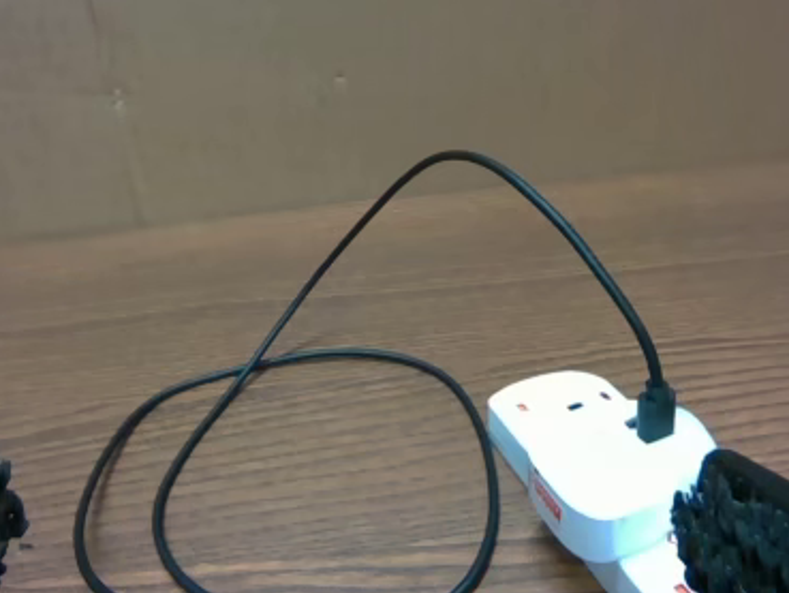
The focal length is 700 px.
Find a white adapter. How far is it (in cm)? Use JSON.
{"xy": [601, 476], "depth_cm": 27.0}
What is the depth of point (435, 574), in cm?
29.8
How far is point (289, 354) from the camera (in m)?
0.449
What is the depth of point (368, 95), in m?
0.614
